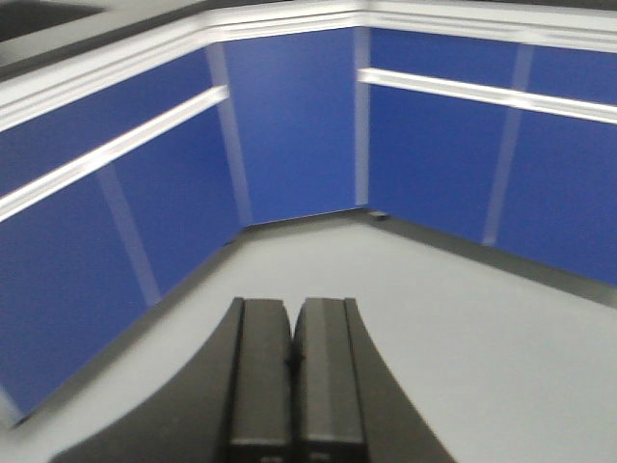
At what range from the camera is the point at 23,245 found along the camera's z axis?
0.871 m

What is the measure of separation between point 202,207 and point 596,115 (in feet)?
2.993

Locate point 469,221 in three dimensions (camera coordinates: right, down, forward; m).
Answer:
(0.465, 0.029, 1.295)

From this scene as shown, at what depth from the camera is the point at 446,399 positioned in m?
1.061

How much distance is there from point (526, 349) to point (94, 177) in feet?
3.469

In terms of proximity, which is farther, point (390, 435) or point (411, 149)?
point (411, 149)

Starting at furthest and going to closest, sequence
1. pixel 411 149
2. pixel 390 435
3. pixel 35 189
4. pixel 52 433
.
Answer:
1. pixel 411 149
2. pixel 52 433
3. pixel 35 189
4. pixel 390 435

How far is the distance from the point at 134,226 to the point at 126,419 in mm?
1041

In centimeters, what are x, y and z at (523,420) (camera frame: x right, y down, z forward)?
(47.8, 44.5, 101.7)

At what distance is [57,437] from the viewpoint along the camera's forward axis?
39.74 inches

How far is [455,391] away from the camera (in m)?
1.080

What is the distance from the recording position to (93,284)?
3.374 feet

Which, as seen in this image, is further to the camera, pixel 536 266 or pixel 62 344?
pixel 536 266

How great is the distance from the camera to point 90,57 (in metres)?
0.883

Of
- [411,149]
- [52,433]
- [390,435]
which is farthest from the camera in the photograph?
[411,149]

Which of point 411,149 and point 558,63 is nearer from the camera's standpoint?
point 558,63

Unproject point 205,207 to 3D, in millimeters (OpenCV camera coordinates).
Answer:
(-242, -7, 1254)

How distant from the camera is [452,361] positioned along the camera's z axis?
114.7 cm

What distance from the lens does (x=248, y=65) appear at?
3.709 feet

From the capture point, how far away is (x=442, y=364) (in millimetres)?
1143

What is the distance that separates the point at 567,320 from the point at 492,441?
0.425m

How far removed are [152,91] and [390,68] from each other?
22.09 inches

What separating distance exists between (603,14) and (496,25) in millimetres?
193
